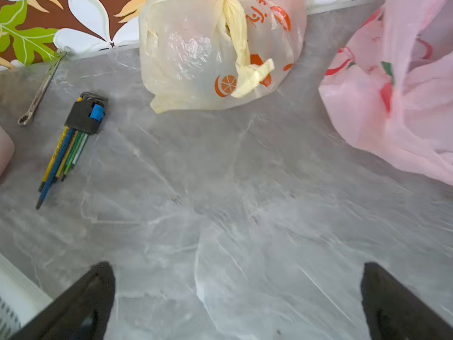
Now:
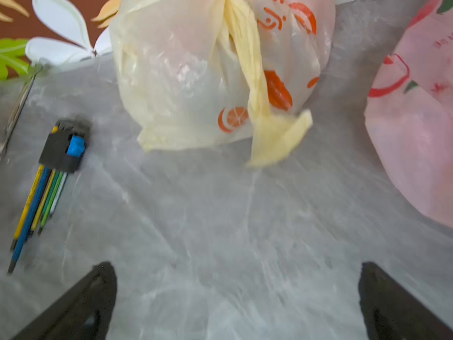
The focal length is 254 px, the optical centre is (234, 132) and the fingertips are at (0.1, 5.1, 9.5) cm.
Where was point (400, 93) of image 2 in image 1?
[344, 70]
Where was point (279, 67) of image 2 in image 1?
[261, 51]
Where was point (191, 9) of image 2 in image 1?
[199, 3]
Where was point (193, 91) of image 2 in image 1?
[198, 60]
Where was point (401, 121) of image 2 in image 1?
[342, 87]
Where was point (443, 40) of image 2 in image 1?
[378, 37]
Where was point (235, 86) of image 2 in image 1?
[228, 59]
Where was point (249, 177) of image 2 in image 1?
[236, 137]
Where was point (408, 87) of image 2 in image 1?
[349, 65]
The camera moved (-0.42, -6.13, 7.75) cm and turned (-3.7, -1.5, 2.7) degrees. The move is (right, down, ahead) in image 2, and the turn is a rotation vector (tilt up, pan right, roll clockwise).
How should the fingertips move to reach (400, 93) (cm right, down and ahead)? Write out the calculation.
Match in image 1: (344, 70)
Lens distortion: small
Corrected for the turn = (344, 70) rotated by (3.7, 1.5, -2.7) degrees = (351, 46)
Parallax in x = 351 - 400 = -49 px
Pixels from centre = 351 - 234 = 117 px
Depth = (focal length · move right - pixels from centre · move ahead) / parallax = (254 · (-0.42) - 117 · 7.75) / (-49) = (-106.68 - 906.75) / (-49) = -1013.43 / (-49) = 20.7 cm
Right of the camera ≈ 13.6 cm
Down from the camera ≈ -2.9 cm
From the fingertips = (right, down, depth) - fingertips = (13.6, -2.9, 20.7) - (0.1, 5.1, 9.5) = (13.5, -8.0, 11.2) cm
Would the fingertips close on that exact spot? no
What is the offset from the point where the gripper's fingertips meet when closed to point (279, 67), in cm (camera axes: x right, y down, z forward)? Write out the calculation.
Match in image 1: (261, 51)
Lens distortion: small, but non-square pixels can throw off triangulation
Estimated depth ≈ 24.0 cm
Right of the camera ≈ 4.3 cm
Down from the camera ≈ -5.7 cm
From the fingertips = (right, down, depth) - fingertips = (4.3, -5.7, 24.0) - (0.1, 5.1, 9.5) = (4.2, -10.8, 14.5) cm
Would the fingertips close on that exact spot? no
